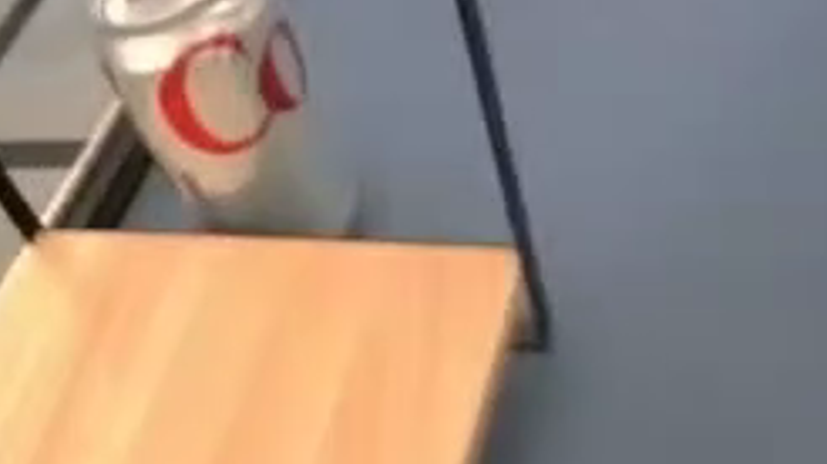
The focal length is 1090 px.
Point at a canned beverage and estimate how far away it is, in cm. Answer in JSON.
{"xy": [203, 58], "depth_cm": 36.0}
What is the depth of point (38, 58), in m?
2.200
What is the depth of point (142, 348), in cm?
38.0
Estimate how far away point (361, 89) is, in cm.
50.6
